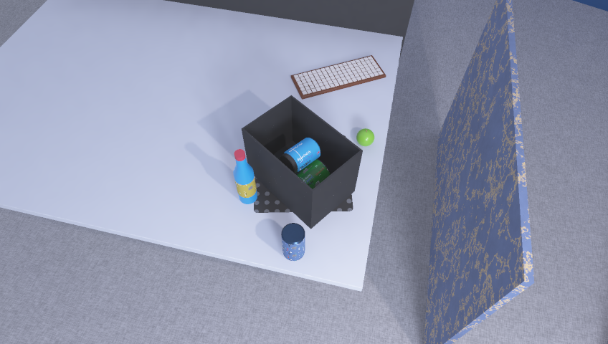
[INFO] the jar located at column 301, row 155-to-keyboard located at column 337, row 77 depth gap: 0.45 metres
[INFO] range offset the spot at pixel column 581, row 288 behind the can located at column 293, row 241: 0.67 metres
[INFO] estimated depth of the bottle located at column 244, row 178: 1.21 metres
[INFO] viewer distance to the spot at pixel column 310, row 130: 1.32 metres
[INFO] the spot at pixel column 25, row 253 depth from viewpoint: 1.87 metres
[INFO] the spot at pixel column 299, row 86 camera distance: 1.61 metres
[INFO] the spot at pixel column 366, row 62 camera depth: 1.69 metres
